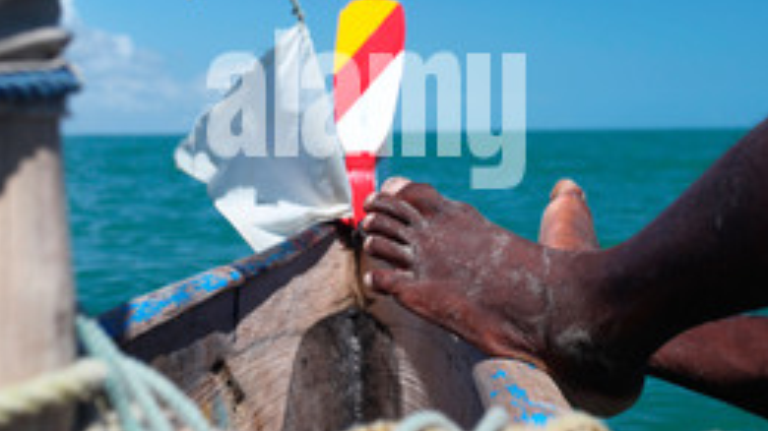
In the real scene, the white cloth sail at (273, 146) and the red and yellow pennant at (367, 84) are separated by 18.0cm, point to point.
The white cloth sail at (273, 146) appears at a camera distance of 99.6cm.
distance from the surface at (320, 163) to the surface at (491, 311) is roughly 36.5cm
